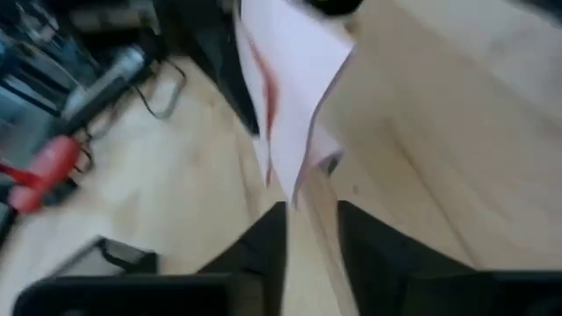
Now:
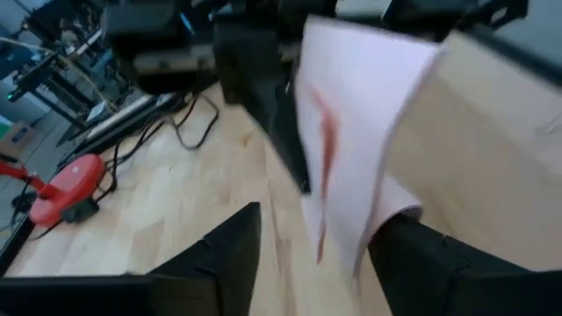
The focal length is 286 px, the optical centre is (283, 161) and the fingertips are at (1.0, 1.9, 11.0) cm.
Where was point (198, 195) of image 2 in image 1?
[171, 162]
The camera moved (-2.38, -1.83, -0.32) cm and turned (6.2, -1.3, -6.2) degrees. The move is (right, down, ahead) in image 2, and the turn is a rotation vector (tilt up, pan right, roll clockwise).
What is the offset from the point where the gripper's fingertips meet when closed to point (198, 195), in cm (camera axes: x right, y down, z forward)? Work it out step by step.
Same point in image 1: (171, 162)
Lens distortion: small
Corrected for the turn = (171, 162) rotated by (-6.2, 1.3, 6.2) degrees = (177, 181)
Disparity in x = 177 - 198 = -21 px
Pixels from centre = 177 - 283 = -106 px
Depth = (focal length * move right - pixels from centre * move ahead) / disparity = (286 * (-2.38) - (-106) * (-0.32)) / (-21) = (-680.68 - 33.92) / (-21) = -714.6 / (-21) = 34.0 cm
Right of the camera = (x - centre x) * depth / focal length = (198 - 283) * 34.0 / 286 = -10.1 cm
Down from the camera = (y - centre y) * depth / focal length = (195 - 161) * 34.0 / 286 = 4.0 cm
Offset = (right, down, depth) - fingertips = (-10.1, 4.0, 34.0) - (1.0, 1.9, 11.0) = (-11.1, 2.1, 23.0) cm
Would closing now pinch that exact spot? no
